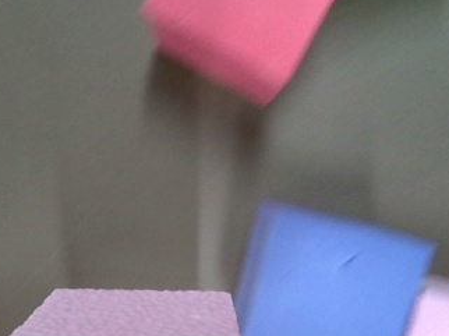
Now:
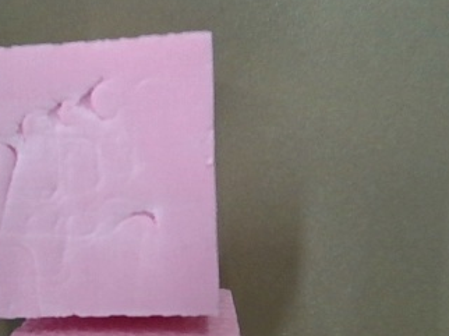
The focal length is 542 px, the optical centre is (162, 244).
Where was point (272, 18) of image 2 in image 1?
out of view
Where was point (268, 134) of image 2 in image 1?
out of view
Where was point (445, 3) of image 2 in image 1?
out of view
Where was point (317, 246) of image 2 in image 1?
out of view
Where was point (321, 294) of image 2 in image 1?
out of view
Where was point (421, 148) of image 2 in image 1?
out of view
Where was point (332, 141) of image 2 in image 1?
out of view
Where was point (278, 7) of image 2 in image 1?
out of view
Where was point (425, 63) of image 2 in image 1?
out of view
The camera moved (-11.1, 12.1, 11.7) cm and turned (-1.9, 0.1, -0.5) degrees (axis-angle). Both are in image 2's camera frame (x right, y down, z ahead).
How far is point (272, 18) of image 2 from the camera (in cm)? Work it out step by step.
Match in image 1: out of view, so can't triangulate
Estimated depth ≈ 16.7 cm
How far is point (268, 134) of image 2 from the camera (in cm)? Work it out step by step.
Match in image 1: out of view, so can't triangulate
Estimated depth ≈ 17.3 cm
